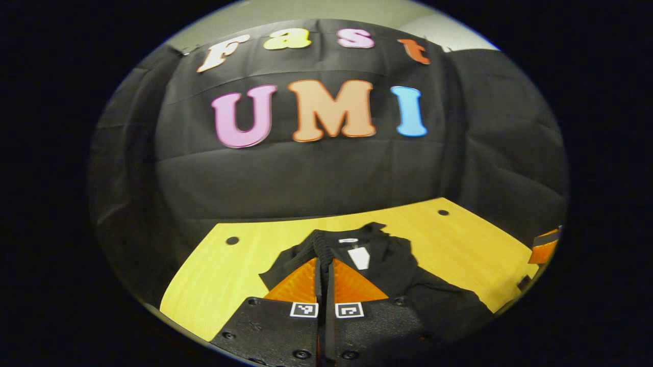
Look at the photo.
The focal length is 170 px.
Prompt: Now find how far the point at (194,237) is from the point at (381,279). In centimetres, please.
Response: distance from the point at (381,279) to the point at (194,237) is roughly 94.2 cm

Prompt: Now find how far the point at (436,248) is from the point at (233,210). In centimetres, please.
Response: distance from the point at (233,210) to the point at (436,248) is roughly 79.0 cm

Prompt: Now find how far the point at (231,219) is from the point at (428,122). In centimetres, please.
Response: distance from the point at (428,122) to the point at (231,219) is roughly 106.5 cm

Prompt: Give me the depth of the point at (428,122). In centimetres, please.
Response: The point at (428,122) lies at roughly 60.2 cm from the camera.

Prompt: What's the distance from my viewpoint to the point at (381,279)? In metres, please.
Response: From where the picture was taken, the point at (381,279) is about 0.288 m away.

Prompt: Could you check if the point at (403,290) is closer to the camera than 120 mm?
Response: Nope

